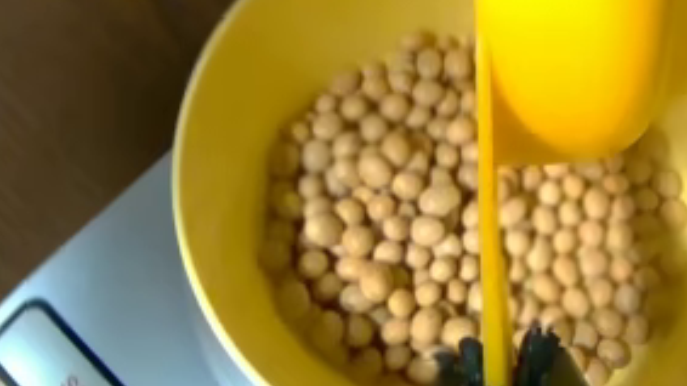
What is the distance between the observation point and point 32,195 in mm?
252

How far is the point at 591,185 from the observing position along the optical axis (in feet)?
0.575

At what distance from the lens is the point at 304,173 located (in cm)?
18.2

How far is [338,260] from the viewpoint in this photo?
0.171 metres

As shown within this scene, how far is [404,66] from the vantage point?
190 millimetres

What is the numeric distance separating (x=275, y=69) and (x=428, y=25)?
41mm

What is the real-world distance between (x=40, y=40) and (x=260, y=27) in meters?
0.133

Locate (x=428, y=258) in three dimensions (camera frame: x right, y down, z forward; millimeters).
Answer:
(19, 14, 170)

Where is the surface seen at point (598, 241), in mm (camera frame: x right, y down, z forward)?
(57, 11, 171)

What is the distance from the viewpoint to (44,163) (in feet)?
0.838

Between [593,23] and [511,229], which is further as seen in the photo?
[511,229]

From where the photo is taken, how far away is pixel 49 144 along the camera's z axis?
0.258 meters

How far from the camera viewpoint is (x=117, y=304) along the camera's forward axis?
21.0 cm

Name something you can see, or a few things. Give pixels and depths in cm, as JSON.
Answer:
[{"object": "bowl", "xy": [239, 120], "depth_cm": 17.0}]

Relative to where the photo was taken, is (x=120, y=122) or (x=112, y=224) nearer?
(x=112, y=224)

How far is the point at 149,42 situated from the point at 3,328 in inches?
3.92

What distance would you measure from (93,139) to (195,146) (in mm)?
108

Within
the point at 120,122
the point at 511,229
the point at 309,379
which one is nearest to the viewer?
the point at 309,379
